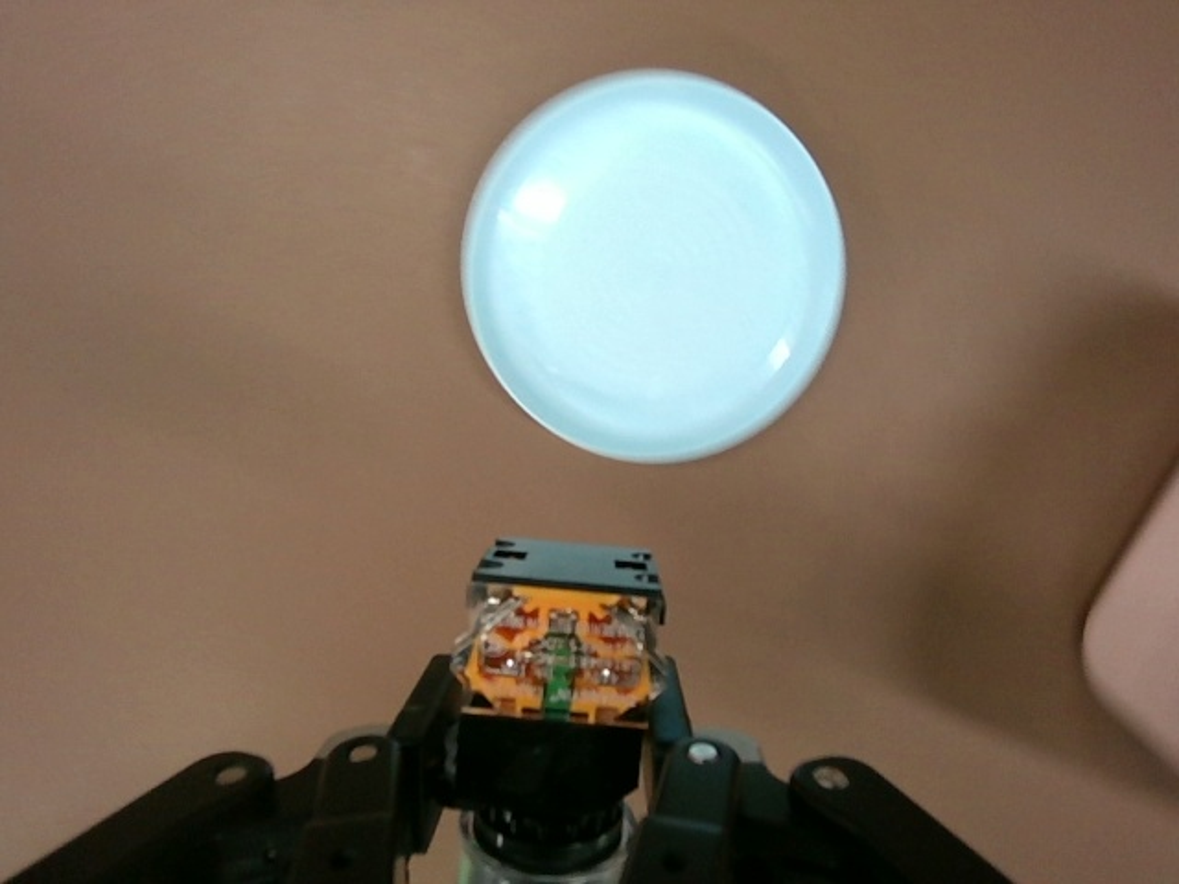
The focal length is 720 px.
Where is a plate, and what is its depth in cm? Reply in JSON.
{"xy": [653, 238], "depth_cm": 36.0}
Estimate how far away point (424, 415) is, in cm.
38.3
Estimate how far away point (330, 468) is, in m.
0.389
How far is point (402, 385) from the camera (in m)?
0.380
